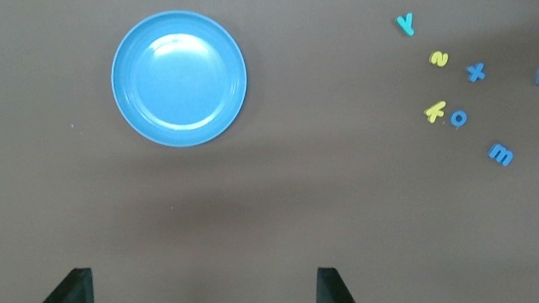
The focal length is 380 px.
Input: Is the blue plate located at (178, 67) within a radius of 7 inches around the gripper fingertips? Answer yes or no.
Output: No
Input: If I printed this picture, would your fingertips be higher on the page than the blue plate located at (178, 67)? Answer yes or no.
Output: No
